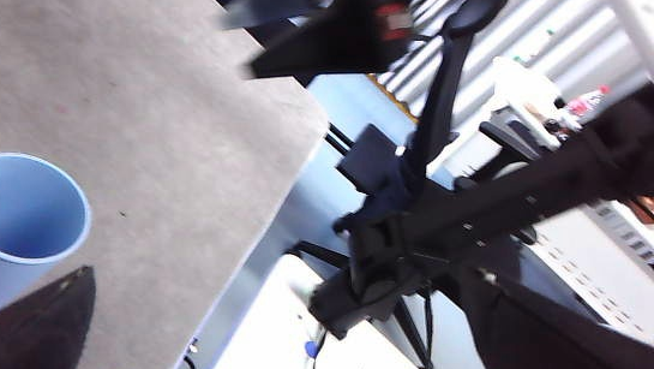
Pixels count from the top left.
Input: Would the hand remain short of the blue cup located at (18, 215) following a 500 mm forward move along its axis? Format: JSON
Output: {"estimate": false}
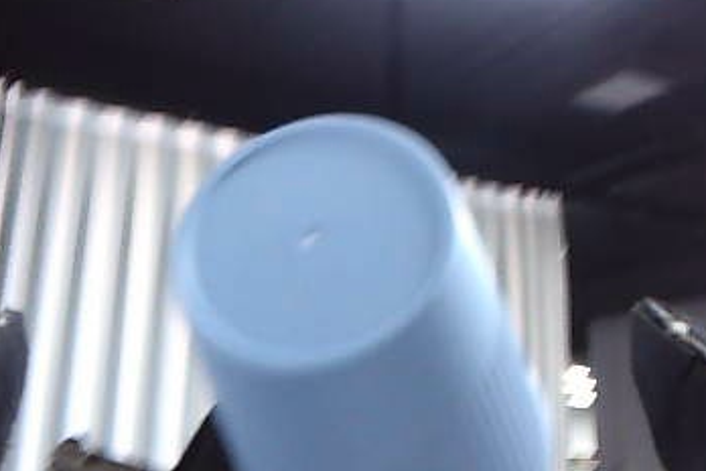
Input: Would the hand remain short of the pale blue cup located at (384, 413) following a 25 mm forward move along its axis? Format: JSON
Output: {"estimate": false}
